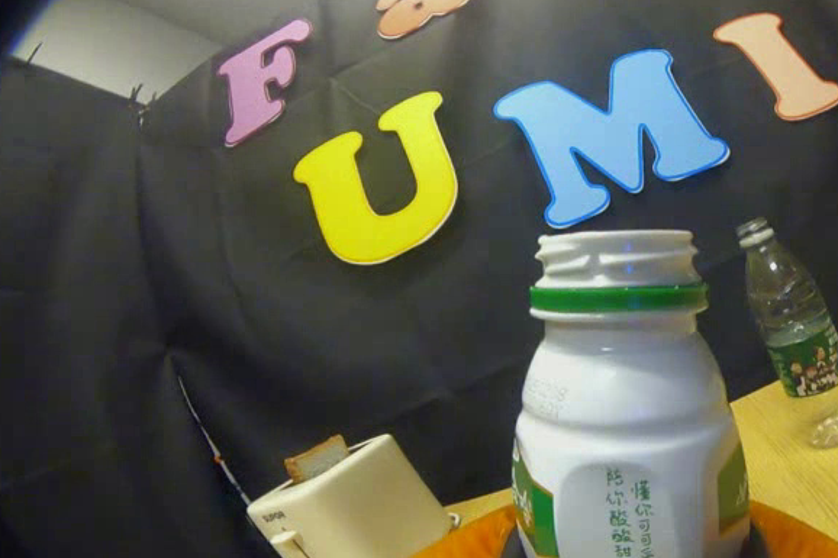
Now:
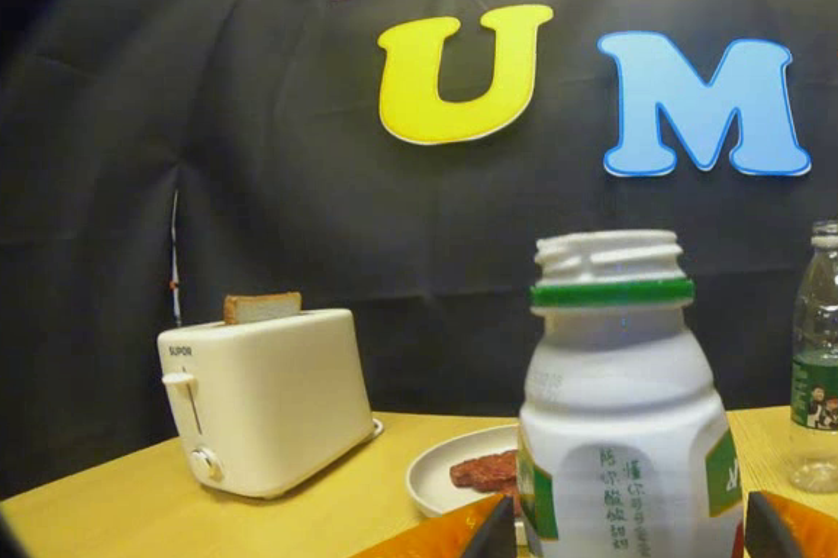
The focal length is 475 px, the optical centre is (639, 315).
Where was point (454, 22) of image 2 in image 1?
[355, 136]
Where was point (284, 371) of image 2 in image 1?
[362, 501]
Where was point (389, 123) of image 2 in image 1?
[342, 253]
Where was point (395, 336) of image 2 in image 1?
[434, 440]
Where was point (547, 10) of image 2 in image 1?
[434, 95]
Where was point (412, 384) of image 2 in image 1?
[466, 473]
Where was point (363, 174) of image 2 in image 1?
[340, 307]
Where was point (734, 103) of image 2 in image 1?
[637, 120]
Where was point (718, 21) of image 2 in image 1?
[591, 47]
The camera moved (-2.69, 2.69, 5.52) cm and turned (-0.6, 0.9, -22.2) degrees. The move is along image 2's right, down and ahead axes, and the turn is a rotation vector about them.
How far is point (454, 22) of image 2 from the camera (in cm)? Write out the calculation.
Match in image 1: (355, 136)
Lens distortion: too large to triangulate
Depth ≈ 58.1 cm
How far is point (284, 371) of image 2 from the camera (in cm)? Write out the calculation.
Match in image 1: (362, 501)
Lens distortion: too large to triangulate
Depth ≈ 27.8 cm
